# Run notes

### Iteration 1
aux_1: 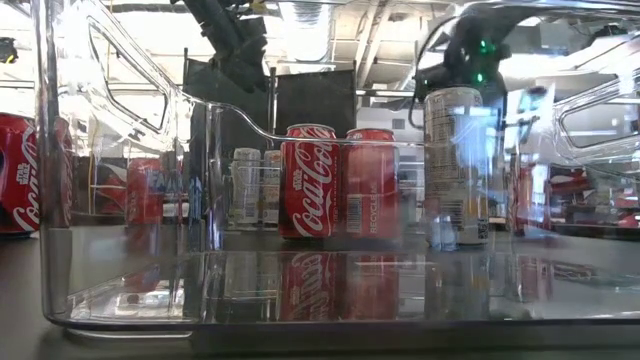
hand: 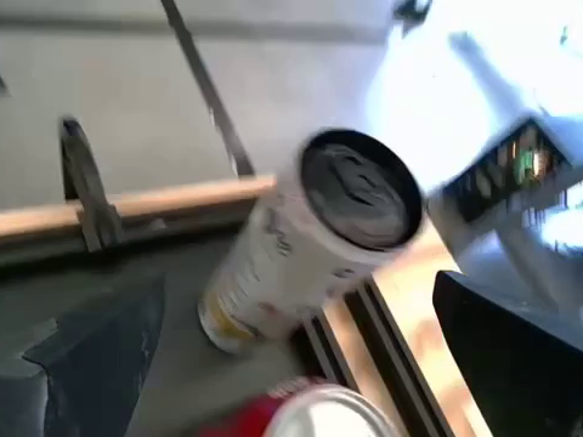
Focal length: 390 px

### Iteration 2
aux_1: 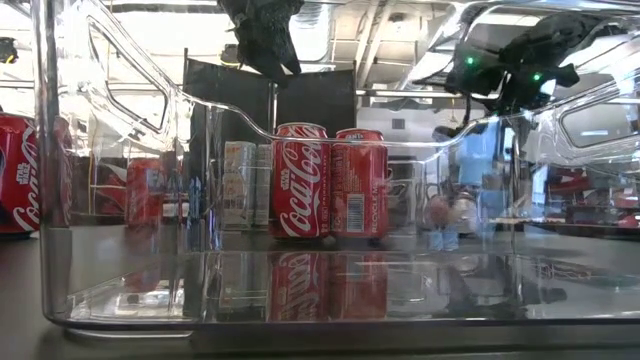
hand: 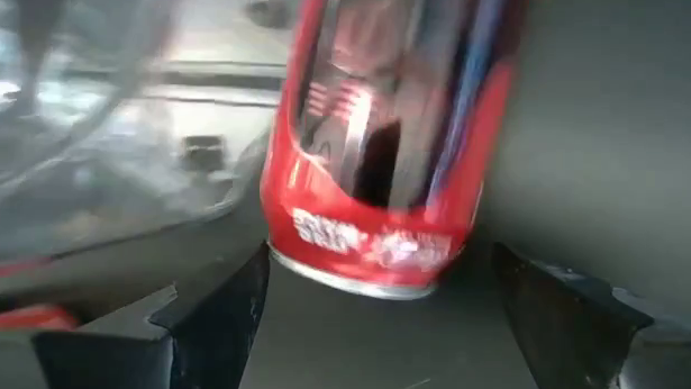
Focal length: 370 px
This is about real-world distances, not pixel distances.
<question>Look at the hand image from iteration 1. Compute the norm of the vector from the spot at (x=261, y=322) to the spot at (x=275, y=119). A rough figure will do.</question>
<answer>1.5 m.</answer>
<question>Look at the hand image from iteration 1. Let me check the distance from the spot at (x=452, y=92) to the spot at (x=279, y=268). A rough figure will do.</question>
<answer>2.6 m.</answer>

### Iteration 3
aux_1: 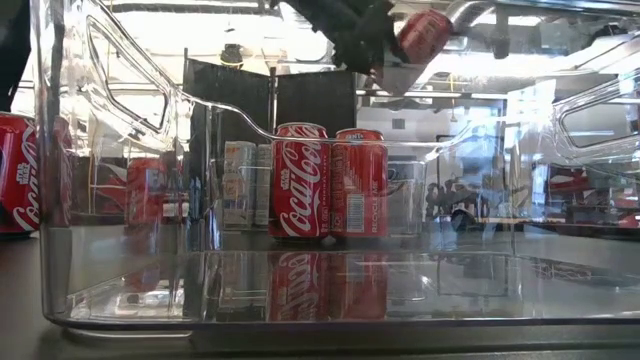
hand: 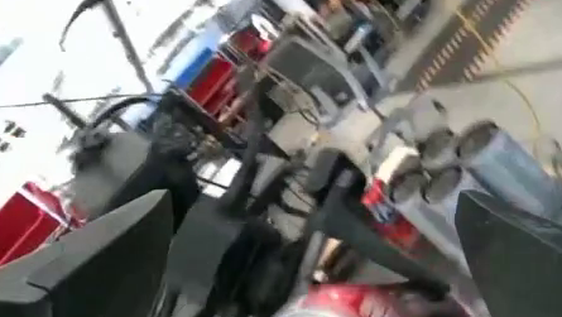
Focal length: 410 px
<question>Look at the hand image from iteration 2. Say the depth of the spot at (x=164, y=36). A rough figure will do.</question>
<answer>0.2 m.</answer>
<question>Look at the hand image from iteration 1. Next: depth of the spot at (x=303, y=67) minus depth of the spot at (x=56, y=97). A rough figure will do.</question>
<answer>0.7 m.</answer>
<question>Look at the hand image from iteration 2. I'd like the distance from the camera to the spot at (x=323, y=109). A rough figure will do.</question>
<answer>0.1 m.</answer>
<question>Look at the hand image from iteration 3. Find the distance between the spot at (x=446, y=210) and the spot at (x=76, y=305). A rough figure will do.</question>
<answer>0.4 m.</answer>
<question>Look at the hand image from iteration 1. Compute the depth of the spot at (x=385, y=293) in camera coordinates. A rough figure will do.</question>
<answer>0.3 m.</answer>
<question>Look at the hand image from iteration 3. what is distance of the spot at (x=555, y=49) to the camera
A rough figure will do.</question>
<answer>2.4 m.</answer>
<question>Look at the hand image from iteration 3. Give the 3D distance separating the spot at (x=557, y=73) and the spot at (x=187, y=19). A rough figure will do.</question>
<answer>3.1 m.</answer>
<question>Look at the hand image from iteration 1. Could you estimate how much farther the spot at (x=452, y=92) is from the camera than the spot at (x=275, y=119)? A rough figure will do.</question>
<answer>0.8 m.</answer>
